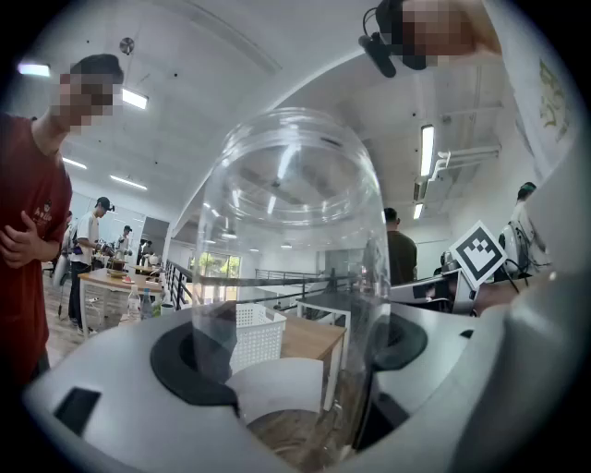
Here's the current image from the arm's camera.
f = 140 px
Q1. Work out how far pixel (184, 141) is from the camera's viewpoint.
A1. Approximately 2.318 meters.

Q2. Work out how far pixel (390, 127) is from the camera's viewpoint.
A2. Approximately 1.661 meters.

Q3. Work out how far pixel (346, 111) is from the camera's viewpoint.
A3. Approximately 1.598 meters.

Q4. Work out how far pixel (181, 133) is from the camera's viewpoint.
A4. Approximately 2.092 meters.

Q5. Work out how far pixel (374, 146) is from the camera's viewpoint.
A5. Approximately 2.161 meters.

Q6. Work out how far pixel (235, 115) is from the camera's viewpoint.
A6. Approximately 1.941 meters.

